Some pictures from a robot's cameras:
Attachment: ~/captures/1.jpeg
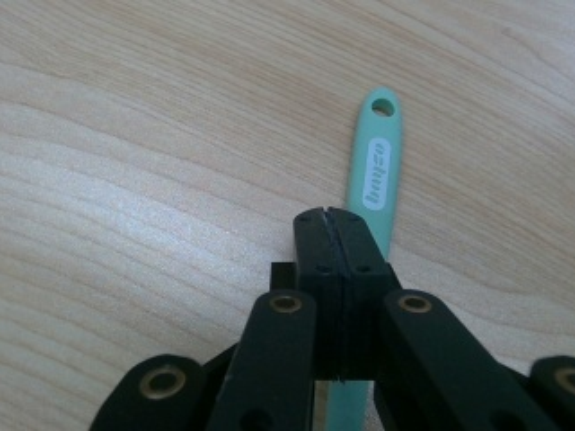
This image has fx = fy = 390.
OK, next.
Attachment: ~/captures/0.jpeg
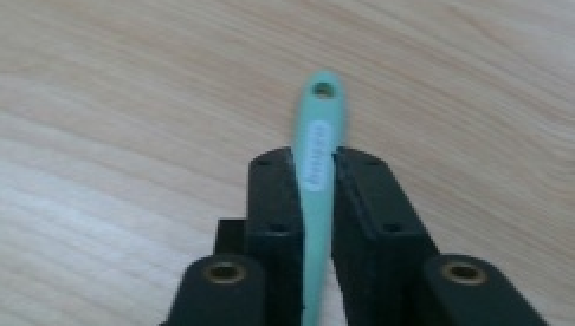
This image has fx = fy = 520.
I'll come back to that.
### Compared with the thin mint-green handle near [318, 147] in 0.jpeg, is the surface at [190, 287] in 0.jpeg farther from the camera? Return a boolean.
False

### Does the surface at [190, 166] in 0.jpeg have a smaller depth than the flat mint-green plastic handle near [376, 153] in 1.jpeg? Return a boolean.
False

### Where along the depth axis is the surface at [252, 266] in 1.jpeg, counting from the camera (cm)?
11.5

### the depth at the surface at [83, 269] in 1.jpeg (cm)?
11.2

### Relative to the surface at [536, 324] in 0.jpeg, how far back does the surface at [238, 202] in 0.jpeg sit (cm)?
9.4

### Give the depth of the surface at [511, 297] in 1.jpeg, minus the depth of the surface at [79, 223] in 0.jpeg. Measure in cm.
-3.3

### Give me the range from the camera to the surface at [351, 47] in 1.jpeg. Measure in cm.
14.1

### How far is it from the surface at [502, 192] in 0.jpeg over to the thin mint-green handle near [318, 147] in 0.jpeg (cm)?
6.1

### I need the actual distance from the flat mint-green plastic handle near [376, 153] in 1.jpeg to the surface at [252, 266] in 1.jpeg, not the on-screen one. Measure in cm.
5.2

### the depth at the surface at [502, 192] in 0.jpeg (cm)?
16.5

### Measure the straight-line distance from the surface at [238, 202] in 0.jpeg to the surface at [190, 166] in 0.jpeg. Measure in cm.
1.9

